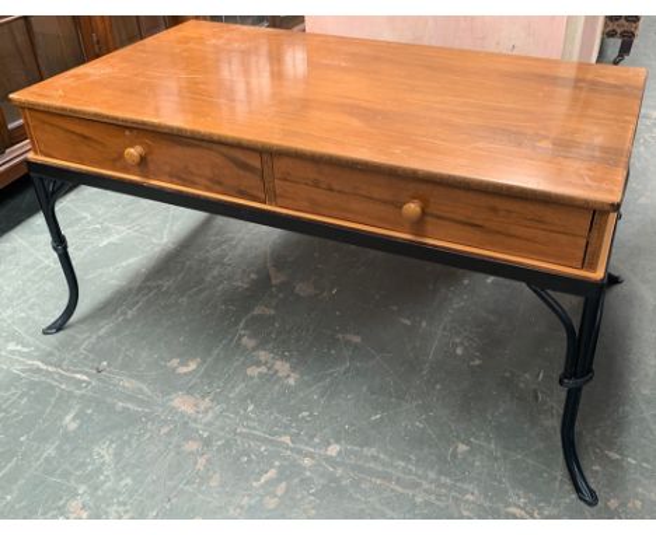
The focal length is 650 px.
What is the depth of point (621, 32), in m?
3.260
